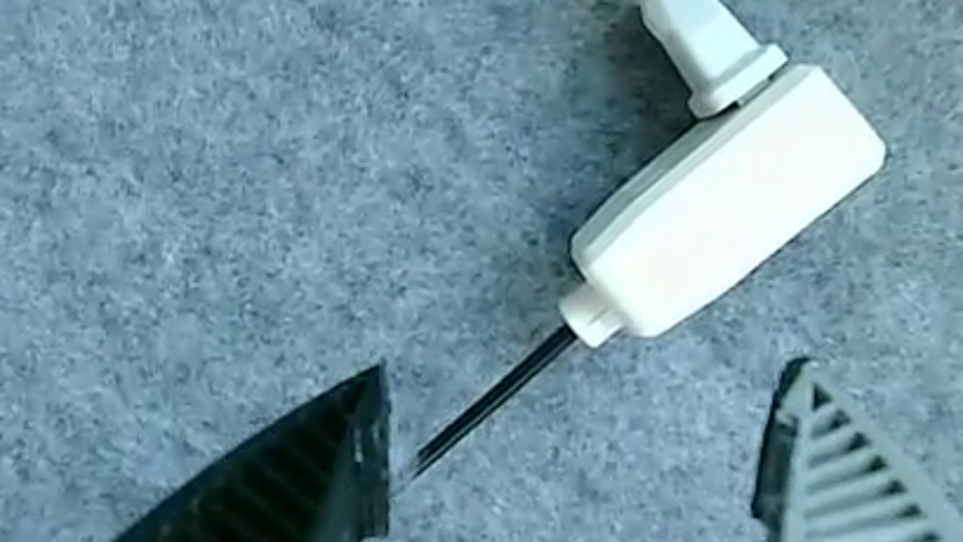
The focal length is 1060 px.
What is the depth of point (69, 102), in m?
0.198
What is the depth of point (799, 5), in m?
0.192
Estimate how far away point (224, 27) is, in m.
0.196
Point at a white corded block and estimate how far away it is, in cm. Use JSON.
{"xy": [756, 173], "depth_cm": 16.6}
